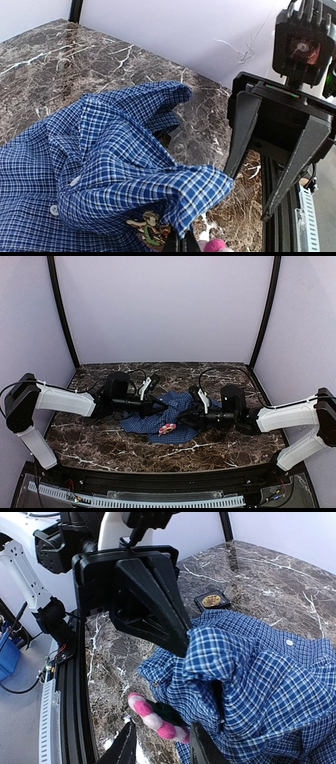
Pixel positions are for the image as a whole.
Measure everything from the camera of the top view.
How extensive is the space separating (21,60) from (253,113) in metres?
0.483

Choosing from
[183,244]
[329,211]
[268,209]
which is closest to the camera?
[183,244]

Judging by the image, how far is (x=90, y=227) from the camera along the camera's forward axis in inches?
5.61

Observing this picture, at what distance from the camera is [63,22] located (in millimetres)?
575

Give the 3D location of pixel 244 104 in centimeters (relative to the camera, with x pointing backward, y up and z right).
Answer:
(-15.0, 1.6, 5.8)

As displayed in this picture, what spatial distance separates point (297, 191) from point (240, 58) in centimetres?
40.6

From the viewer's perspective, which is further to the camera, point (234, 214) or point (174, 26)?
point (174, 26)

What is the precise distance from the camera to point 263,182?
0.372 meters

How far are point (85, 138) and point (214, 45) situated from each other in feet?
1.712

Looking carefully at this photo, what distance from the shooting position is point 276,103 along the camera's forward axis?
14.5cm

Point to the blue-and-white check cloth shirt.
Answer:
(71,168)

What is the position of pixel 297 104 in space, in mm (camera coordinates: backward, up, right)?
(-141, 17, 100)

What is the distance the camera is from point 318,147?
4.68 inches

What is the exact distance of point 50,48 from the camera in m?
0.446

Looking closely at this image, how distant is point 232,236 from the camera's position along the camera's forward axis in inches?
10.63

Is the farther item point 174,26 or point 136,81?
point 174,26

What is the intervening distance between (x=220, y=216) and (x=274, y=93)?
214 mm

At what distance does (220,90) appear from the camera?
571 millimetres
